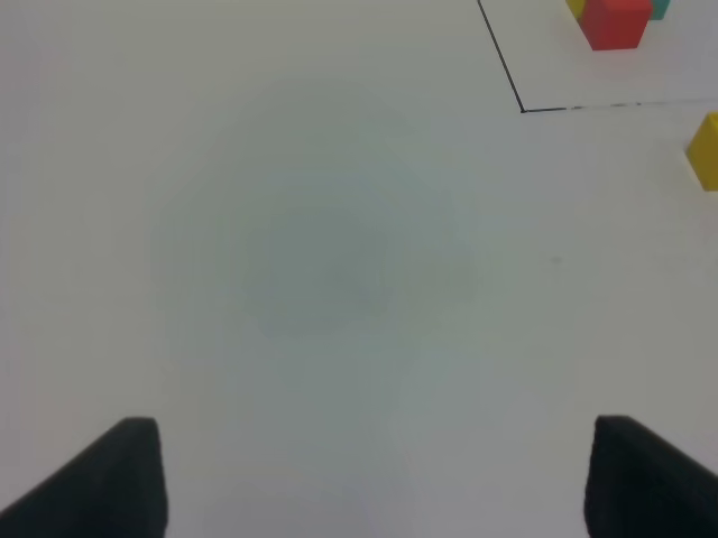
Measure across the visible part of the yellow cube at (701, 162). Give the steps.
True size ≈ 4.6 cm
Edge pixels: (701, 122), (701, 186)
Apparent size = 186 - 122 = 64 px
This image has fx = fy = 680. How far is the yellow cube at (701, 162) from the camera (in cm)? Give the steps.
Distance = focal length × true size / apparent size = 680 × 4.6 / 64 = 48.9 cm
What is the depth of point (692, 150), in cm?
50.5
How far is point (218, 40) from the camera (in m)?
0.579
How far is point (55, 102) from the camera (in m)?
0.527
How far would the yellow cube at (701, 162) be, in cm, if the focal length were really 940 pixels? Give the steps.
Distance = focal length × true size / apparent size = 940 × 4.6 / 64 = 67.6 cm
